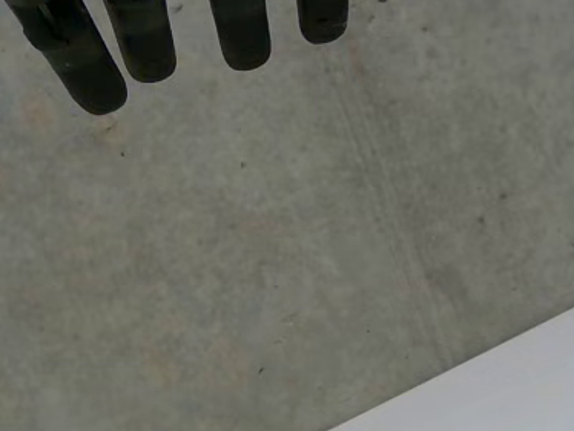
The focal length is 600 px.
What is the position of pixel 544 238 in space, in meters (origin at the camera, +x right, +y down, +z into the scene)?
(0.314, 0.028, 0.712)

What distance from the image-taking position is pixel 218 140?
65.4cm

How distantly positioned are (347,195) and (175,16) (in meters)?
0.257

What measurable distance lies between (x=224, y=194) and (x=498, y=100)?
0.334 meters

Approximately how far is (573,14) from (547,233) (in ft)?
0.859

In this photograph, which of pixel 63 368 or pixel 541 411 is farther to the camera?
pixel 63 368

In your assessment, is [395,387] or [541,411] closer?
[541,411]

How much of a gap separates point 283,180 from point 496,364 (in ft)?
1.047

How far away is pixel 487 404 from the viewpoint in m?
0.580

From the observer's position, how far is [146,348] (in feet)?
2.138

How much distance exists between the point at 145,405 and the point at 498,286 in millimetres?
430

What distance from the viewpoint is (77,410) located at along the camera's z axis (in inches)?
25.37

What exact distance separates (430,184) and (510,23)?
0.209 meters

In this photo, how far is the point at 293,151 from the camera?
665 millimetres

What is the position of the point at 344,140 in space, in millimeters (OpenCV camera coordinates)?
(65, -82, 673)

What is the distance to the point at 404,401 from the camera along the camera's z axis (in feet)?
2.199

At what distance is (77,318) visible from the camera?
25.25 inches

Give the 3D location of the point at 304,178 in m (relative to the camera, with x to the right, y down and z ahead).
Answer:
(0.020, -0.040, 0.668)

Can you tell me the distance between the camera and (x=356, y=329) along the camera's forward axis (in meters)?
0.683

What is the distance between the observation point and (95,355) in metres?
0.645

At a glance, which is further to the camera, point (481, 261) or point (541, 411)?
point (481, 261)
